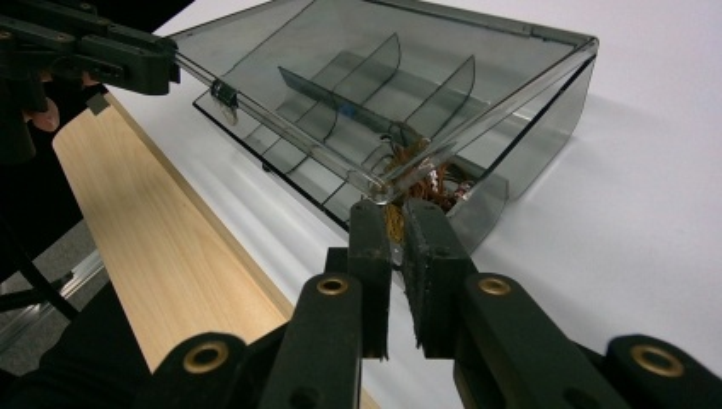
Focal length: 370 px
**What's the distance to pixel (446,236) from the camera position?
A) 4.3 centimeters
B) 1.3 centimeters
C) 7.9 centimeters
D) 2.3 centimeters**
C) 7.9 centimeters

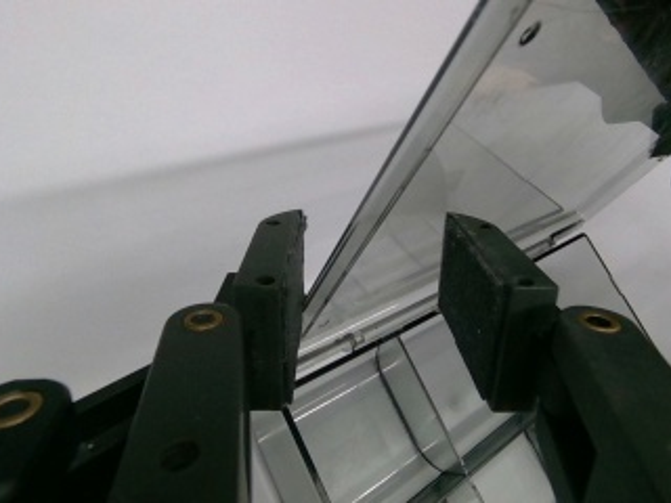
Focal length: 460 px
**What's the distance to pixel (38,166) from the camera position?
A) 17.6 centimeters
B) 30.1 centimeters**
A) 17.6 centimeters

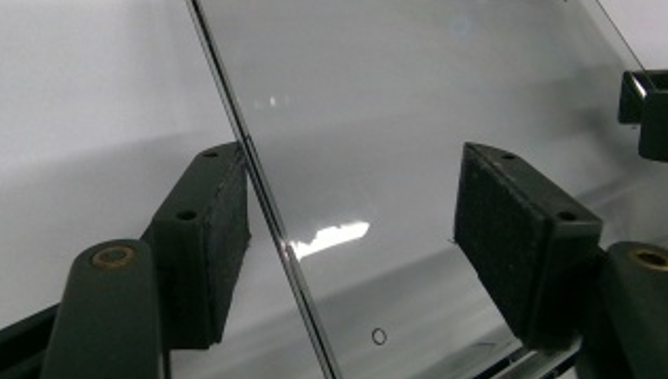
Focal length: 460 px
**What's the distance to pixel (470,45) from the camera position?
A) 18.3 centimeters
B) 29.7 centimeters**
A) 18.3 centimeters

